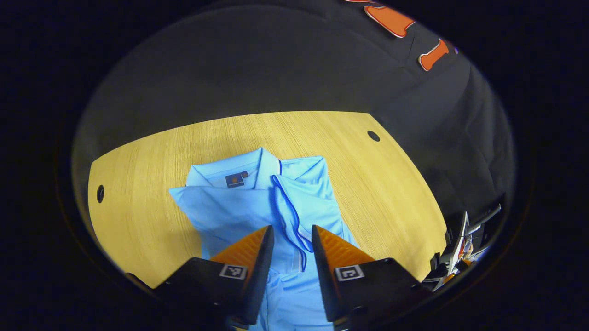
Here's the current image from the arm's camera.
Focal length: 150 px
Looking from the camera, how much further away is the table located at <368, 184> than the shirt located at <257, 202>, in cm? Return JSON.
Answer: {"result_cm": 8.7}
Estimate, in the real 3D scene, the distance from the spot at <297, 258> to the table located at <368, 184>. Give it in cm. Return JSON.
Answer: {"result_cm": 23.6}
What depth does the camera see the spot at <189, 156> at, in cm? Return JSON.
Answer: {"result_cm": 24.0}
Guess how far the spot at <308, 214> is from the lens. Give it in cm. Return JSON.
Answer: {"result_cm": 22.6}
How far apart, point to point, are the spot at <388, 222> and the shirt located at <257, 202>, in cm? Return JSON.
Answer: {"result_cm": 27.5}
